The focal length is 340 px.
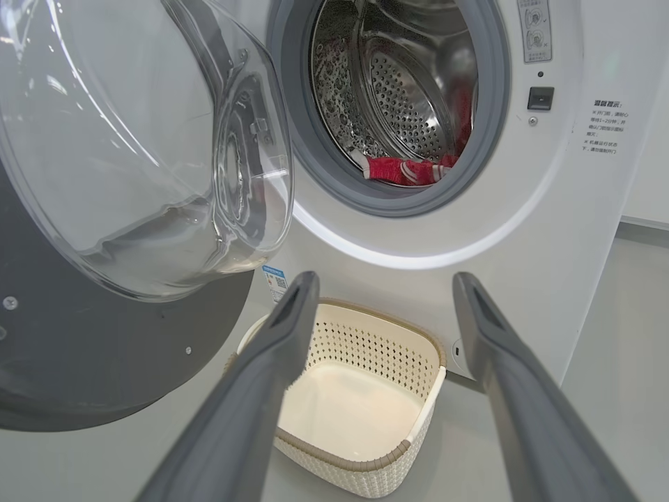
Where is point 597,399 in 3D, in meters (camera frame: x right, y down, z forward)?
(0.421, 0.237, 0.492)

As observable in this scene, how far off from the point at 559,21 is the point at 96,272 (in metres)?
0.398

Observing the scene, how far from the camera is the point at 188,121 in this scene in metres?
0.277

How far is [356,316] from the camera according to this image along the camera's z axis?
559mm

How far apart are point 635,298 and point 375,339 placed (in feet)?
1.910

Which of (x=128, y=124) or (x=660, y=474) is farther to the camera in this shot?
(x=660, y=474)

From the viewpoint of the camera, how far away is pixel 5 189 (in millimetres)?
190

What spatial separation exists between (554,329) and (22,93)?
514mm

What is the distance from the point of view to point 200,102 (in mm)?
288

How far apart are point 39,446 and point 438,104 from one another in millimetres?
937

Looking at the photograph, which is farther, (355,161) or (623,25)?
(355,161)

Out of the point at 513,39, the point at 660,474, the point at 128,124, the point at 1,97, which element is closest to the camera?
the point at 1,97

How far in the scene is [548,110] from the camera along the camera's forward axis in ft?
1.011

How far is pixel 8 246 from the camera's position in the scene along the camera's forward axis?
0.620 feet

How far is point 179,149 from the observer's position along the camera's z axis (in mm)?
267

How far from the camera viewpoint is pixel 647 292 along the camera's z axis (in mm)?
667

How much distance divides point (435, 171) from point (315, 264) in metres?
0.246

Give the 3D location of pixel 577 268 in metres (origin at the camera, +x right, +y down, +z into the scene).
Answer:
(0.263, 0.018, 0.348)

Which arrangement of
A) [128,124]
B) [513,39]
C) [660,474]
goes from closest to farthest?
[128,124], [513,39], [660,474]

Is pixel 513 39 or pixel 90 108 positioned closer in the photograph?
pixel 90 108

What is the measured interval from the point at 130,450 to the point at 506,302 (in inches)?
23.75

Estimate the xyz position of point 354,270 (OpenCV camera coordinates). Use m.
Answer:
(0.031, 0.029, 0.546)

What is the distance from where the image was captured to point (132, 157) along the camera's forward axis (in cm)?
23.7
